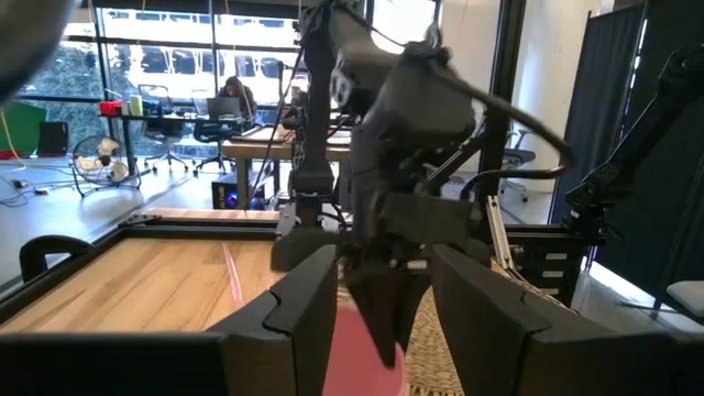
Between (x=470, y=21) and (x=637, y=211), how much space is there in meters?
2.526

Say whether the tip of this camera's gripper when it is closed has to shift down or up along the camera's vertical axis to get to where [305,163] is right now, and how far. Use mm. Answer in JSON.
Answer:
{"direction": "up", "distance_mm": 89}

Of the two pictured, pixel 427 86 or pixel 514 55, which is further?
pixel 514 55

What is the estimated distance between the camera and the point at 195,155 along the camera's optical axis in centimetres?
423.0

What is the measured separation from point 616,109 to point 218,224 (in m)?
2.456

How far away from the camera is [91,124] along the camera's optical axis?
409.9cm

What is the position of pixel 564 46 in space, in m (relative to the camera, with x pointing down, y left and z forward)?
(-1.421, -1.935, 3.240)

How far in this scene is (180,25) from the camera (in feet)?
12.798

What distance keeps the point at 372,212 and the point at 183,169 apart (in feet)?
15.010

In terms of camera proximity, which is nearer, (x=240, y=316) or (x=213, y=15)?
(x=240, y=316)

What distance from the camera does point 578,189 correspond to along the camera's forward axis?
2.499 feet

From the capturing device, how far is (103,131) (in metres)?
4.070

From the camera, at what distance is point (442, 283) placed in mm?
95

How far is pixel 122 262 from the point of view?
0.610 metres

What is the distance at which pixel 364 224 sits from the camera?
275 mm

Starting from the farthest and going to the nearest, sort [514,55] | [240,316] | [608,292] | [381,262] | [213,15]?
[213,15]
[608,292]
[514,55]
[381,262]
[240,316]

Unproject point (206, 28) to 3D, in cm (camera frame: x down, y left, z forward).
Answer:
(-191.2, 163.5, 389.7)

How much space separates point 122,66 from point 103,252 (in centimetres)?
432.2

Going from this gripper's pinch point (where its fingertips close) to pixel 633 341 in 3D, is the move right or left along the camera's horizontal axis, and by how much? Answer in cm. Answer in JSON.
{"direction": "right", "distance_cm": 2.1}

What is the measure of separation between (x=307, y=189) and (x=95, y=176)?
4191 mm

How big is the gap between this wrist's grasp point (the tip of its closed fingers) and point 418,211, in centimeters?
13.0

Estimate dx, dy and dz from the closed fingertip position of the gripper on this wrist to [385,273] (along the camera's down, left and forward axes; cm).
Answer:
(3.6, -1.4, 16.4)

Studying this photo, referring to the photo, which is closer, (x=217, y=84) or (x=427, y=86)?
(x=427, y=86)

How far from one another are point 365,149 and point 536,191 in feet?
12.601

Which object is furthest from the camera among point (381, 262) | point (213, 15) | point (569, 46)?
point (213, 15)

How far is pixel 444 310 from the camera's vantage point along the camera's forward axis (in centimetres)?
9.3

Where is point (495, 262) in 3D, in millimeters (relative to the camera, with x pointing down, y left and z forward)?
(117, -270, 678)
